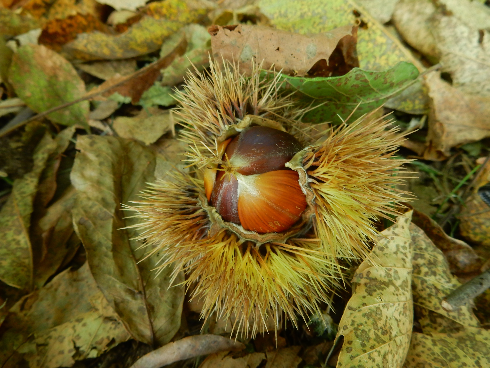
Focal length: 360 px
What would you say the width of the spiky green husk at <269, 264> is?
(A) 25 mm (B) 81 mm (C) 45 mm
B
